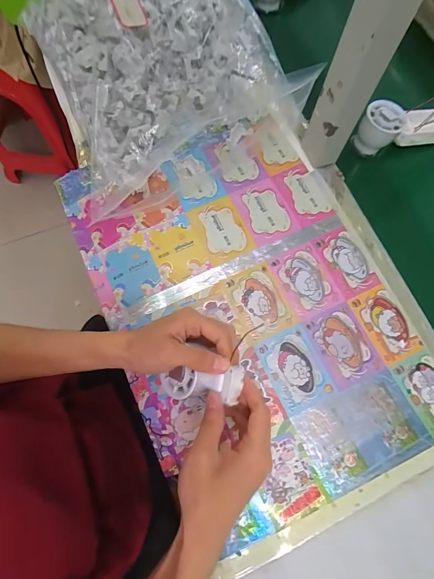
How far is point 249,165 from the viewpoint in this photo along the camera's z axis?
17.87 inches

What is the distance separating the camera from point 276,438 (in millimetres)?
349

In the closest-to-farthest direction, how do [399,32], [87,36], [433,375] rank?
1. [399,32]
2. [433,375]
3. [87,36]

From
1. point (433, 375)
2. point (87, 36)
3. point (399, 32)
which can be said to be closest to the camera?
point (399, 32)

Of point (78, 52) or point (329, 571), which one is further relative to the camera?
point (78, 52)

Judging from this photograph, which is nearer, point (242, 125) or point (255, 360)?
point (255, 360)

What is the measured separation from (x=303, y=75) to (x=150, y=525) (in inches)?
24.88

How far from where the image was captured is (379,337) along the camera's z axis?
15.13 inches

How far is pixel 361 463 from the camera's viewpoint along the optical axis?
0.34 meters

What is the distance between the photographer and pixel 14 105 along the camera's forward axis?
3.465 feet

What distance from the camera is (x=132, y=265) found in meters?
0.41

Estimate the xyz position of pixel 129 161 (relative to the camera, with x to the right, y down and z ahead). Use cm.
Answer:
(-11.6, -16.8, 41.6)

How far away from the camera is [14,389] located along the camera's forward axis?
36.1 centimetres

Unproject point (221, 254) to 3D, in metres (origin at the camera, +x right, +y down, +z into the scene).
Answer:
(0.005, -0.045, 0.414)

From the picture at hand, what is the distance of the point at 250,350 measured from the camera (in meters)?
0.38

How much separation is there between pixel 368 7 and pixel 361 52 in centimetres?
3.3

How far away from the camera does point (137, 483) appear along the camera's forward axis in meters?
0.45

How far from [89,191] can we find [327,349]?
15.20 inches

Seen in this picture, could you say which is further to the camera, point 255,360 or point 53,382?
point 53,382

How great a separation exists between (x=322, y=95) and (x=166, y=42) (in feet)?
0.72

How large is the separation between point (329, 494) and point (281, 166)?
414 millimetres

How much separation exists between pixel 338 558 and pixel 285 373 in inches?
7.41

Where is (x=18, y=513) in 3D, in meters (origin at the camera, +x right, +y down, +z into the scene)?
(-0.171, 0.195, 0.260)
